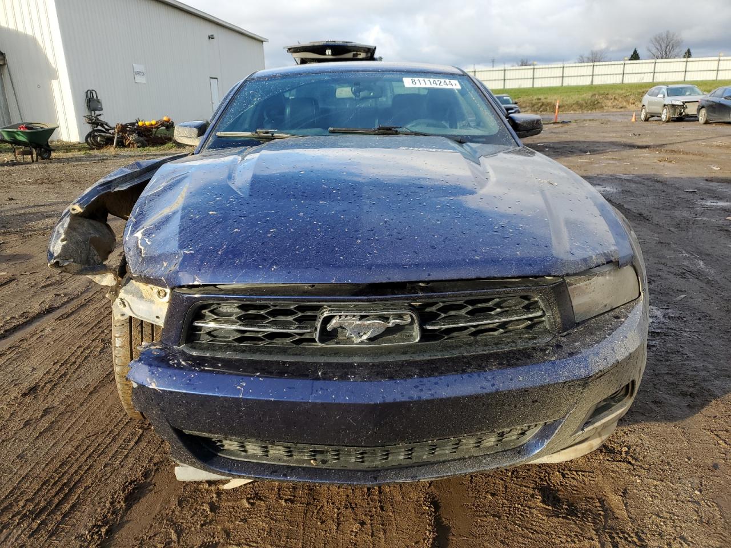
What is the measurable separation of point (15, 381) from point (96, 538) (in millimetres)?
1318

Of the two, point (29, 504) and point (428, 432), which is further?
point (29, 504)

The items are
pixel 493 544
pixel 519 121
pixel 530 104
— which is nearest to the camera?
pixel 493 544

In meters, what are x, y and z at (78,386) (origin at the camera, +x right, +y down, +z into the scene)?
(-1.42, 0.56, 2.57)

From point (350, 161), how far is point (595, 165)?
8959 mm

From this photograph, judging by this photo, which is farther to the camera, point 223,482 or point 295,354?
point 223,482

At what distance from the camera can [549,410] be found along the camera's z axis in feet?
4.75

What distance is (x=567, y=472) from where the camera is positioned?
1.97 m

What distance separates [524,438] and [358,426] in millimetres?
527

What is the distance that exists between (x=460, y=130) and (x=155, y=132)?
14.4m

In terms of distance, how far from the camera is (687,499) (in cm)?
181

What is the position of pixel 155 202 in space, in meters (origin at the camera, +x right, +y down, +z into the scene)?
(-0.75, -0.26, 1.85)

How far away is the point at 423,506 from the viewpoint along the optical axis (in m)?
1.82

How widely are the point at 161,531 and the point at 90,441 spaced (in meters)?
0.67

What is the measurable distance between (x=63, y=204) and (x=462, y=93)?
6121 millimetres

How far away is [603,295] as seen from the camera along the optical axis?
1607 mm

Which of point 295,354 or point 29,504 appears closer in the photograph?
point 295,354

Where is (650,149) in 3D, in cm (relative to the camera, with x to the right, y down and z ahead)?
(650, -284, 1186)

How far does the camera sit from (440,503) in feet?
6.00

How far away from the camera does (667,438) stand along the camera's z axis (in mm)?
2135

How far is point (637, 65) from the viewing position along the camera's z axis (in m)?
46.2

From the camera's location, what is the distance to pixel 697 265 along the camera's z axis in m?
4.12

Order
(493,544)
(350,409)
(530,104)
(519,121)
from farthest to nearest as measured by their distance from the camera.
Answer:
(530,104), (519,121), (493,544), (350,409)
